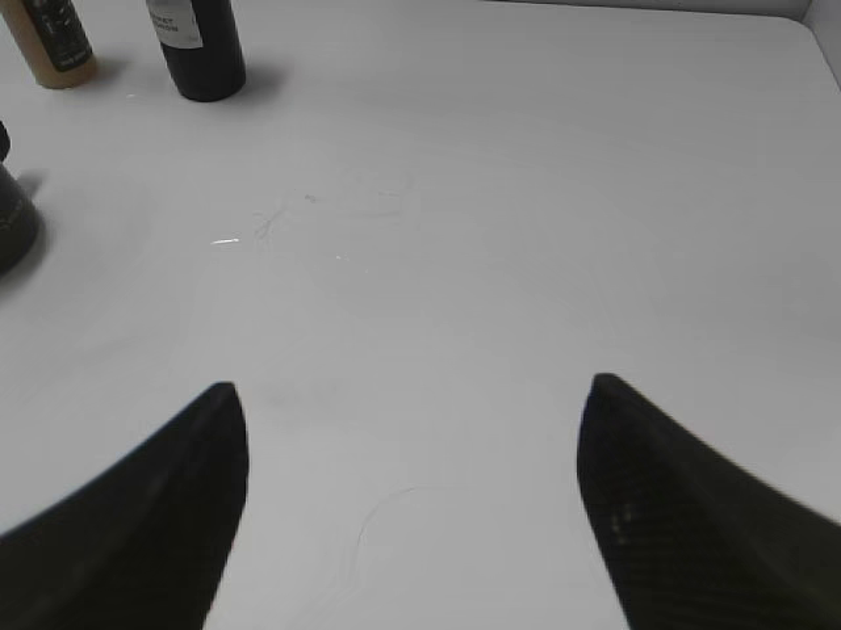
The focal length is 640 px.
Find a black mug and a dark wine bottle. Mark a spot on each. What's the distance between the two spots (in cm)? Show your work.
Black mug: pixel (19, 219), depth ≈ 41.0 cm
Dark wine bottle: pixel (197, 32), depth ≈ 48.4 cm
Difference across the image ≈ 17.2 cm
Depth difference = 48.4 − 41.0 = 7.4 cm
Straight-line distance = √(difference across the image² + depth difference²) = √(17.2² + 7.4²) = 18.7 cm
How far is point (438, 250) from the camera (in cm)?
42.4
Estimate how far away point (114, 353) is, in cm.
37.4
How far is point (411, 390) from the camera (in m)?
0.358
